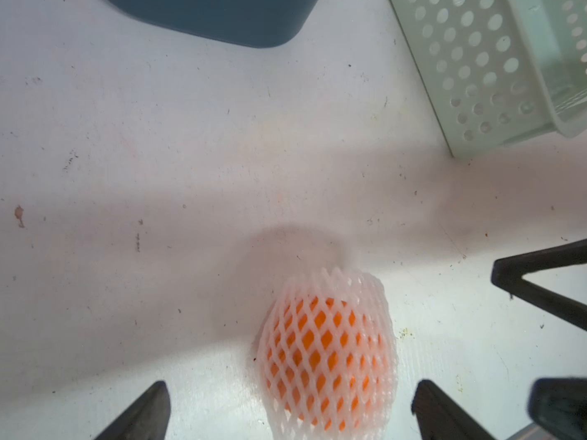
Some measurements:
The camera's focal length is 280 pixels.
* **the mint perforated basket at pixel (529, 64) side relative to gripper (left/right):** Right.
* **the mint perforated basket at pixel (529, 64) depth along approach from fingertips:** 14.2 cm.
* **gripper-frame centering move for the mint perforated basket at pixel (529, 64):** Right by 15.1 cm; up by 10.1 cm.
